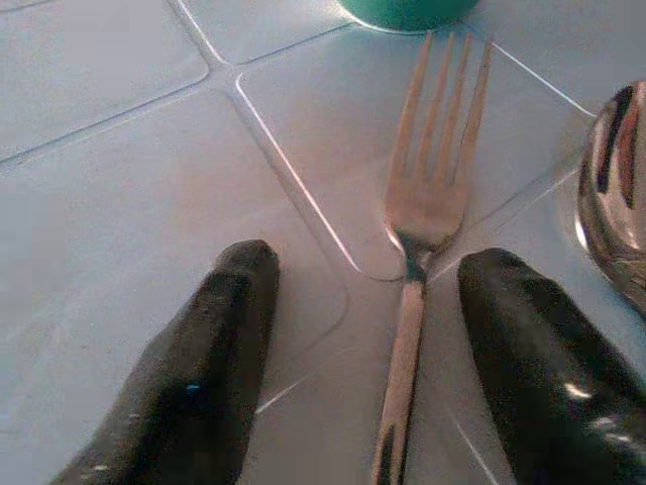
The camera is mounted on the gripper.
The fork at (424, 244) is at a depth of 11 cm.
The spot at (21, 272) sits 10 cm from the camera.
Measured from the camera, the spot at (217, 103) is 14 cm away.
The spot at (20, 455) is at a depth of 8 cm.
Comparing the spot at (229, 219) and the spot at (467, 462), the more distant object is the spot at (229, 219).
The distance from the camera to the spot at (11, 251) is 10 cm.
